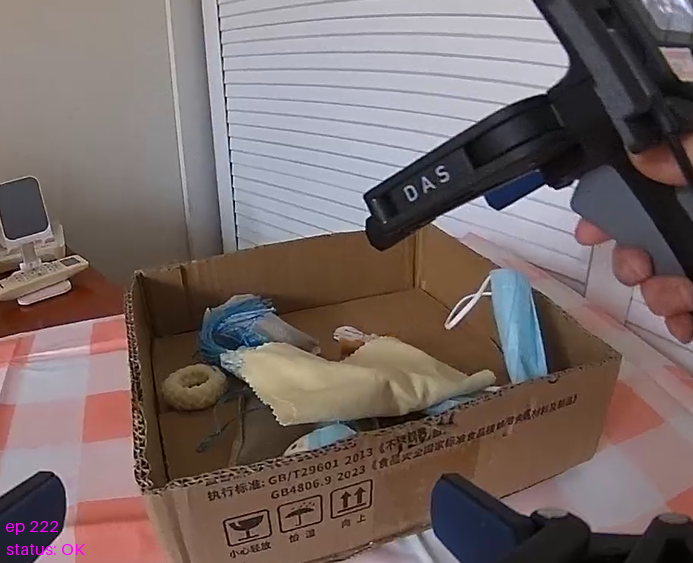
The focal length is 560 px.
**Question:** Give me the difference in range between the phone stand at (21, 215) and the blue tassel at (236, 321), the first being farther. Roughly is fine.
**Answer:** Relative to the blue tassel at (236, 321), the phone stand at (21, 215) is further back by 10 inches.

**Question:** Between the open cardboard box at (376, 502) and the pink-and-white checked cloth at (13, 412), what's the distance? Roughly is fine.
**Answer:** distance from the open cardboard box at (376, 502) to the pink-and-white checked cloth at (13, 412) is roughly 11 inches

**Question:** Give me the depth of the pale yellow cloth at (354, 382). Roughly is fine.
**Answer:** The pale yellow cloth at (354, 382) lies at roughly 12 inches from the camera.

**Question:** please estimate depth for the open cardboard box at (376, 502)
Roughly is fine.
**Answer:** From the viewpoint of this photo, the open cardboard box at (376, 502) is 10 inches away.

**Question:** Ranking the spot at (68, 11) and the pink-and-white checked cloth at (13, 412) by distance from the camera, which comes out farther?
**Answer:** Measured from the camera, the farther of the spot at (68, 11) and the pink-and-white checked cloth at (13, 412) is the spot at (68, 11).

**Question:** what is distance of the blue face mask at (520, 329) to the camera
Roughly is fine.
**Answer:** The depth at the blue face mask at (520, 329) is 12 inches.

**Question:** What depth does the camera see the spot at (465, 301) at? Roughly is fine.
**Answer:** The distance between the lens and the spot at (465, 301) is 18 inches.

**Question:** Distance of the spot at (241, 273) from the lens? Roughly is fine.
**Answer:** The image puts the spot at (241, 273) at a depth of 18 inches.

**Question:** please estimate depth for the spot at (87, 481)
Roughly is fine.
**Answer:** The estimated depth of the spot at (87, 481) from the camera is 12 inches.

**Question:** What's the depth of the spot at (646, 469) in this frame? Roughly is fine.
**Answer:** In camera coordinates, the spot at (646, 469) has a depth of 12 inches.

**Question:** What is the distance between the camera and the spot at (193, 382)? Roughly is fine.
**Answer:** The image puts the spot at (193, 382) at a depth of 14 inches.

